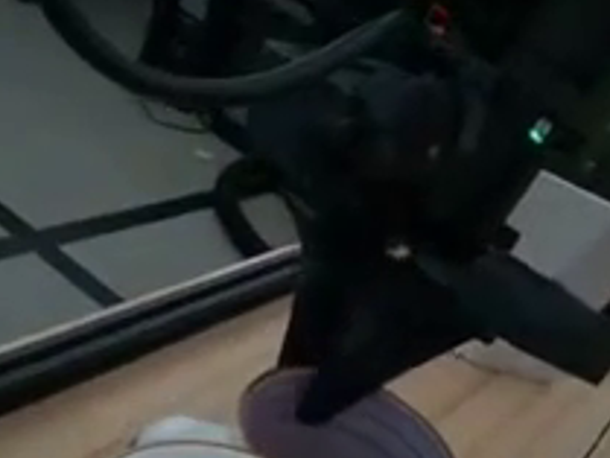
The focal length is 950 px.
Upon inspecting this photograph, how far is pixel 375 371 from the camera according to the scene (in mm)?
342

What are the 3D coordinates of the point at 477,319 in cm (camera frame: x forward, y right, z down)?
(31.8, 5.8, 3.1)

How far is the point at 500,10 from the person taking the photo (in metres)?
0.33

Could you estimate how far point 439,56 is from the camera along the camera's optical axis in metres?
0.31

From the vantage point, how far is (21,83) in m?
3.00

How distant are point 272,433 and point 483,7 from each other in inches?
6.54

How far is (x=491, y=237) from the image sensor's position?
1.072ft

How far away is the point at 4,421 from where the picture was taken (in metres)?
0.41

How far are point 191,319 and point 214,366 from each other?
0.03m

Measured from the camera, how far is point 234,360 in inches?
20.95

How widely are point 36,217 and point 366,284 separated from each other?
83.55 inches

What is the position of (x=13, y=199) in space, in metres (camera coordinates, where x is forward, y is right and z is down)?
(2.372, -0.718, -0.066)

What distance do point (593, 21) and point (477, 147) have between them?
0.189ft

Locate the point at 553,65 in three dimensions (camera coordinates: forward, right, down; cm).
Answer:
(32.3, 8.3, -5.4)

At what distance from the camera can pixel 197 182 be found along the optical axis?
2.88m

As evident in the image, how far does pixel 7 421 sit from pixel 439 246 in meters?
0.21

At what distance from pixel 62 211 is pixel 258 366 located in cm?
196.3

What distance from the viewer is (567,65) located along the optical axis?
32.4 cm
